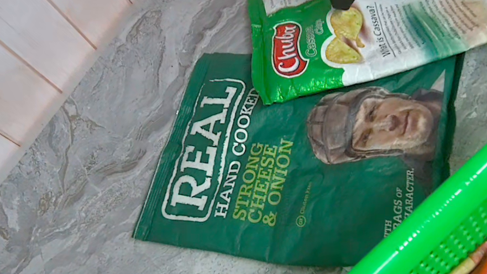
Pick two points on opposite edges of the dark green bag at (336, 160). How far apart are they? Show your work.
Physical span ≈ 24.9 cm
Edges: (160, 159), (447, 161)
Span in the image = √((447 − 160)² + (161 − 159)²) = 287 px
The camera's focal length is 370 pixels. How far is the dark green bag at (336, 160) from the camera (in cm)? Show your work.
Distance = focal length × physical span ÷ span in the image = 370 × 24.9 ÷ 287 = 32.1 cm
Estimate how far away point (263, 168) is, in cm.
31.8
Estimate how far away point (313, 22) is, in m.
0.347
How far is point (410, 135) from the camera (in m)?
0.291
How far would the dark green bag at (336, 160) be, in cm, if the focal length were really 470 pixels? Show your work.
Distance = focal length × physical span ÷ span in the image = 470 × 24.9 ÷ 287 = 40.8 cm
